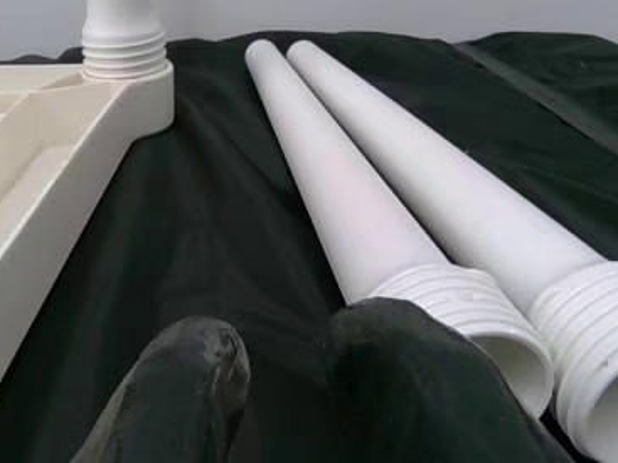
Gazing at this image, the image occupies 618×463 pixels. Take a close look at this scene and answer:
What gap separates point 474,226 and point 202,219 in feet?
0.348

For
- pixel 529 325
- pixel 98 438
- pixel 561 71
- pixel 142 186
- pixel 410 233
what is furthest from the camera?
pixel 561 71

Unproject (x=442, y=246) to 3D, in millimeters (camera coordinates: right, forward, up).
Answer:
(43, 228, -5)

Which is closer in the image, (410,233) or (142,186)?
(410,233)

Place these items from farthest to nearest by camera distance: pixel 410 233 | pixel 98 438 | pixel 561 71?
pixel 561 71, pixel 410 233, pixel 98 438

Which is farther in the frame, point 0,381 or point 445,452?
point 0,381

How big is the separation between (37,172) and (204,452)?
0.866 feet

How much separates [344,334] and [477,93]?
348 millimetres

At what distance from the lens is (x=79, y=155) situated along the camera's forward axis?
0.249m

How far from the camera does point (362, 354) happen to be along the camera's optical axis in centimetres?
8.5

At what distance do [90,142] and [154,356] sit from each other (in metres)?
0.200

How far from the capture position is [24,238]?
198 mm

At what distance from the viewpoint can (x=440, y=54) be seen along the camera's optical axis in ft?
1.564

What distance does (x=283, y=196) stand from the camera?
0.938 ft

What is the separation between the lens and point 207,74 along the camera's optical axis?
17.41 inches

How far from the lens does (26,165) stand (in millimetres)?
297

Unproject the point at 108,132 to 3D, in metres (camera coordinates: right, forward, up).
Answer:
(-0.086, 0.286, 0.043)

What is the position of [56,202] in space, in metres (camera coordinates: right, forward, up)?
(-0.087, 0.226, 0.010)

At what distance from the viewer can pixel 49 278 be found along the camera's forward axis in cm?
21.1

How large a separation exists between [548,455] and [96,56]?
0.315 metres

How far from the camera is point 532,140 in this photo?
347 millimetres

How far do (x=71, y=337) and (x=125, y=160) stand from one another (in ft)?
0.449

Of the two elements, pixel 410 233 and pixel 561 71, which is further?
pixel 561 71
